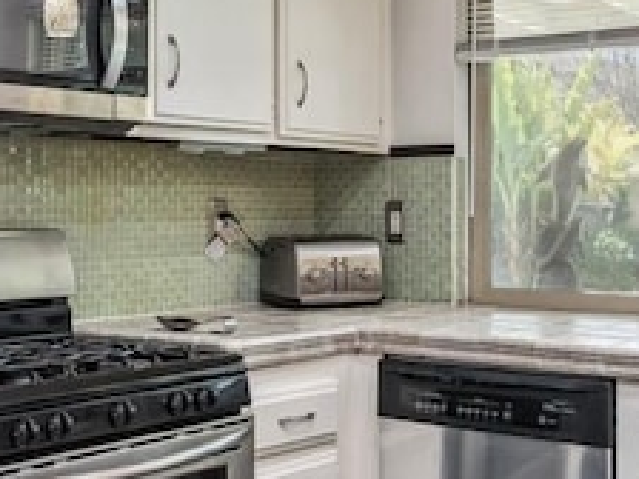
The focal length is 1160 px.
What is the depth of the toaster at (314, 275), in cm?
337.7
